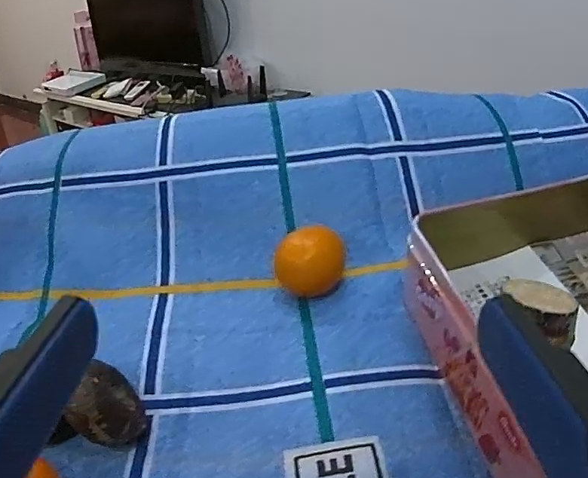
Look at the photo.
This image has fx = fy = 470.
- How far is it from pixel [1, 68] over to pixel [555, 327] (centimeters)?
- 435.4 centimetres
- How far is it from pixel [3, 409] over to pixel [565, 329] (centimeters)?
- 18.5 centimetres
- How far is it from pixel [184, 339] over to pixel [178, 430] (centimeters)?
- 5.5 centimetres
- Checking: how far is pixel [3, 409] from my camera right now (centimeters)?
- 6.6 centimetres
